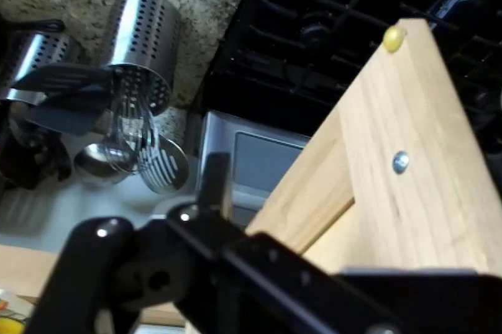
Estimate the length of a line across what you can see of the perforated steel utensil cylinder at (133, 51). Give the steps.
Actual size ≈ 10.8 cm
Endpoints: (102, 47), (175, 57)
Size in pixels = √((175 − 102)² + (57 − 47)²) = 74 px
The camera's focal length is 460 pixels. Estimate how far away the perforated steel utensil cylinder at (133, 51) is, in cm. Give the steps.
Distance = focal length × actual size ÷ size in pixels = 460 × 10.8 ÷ 74 = 67.1 cm
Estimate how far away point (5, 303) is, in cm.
37.2
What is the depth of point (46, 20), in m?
0.78
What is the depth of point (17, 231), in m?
0.70
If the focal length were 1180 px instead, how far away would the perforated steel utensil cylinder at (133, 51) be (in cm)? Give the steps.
Distance = focal length × actual size ÷ size in pixels = 1180 × 10.8 ÷ 74 = 172.2 cm
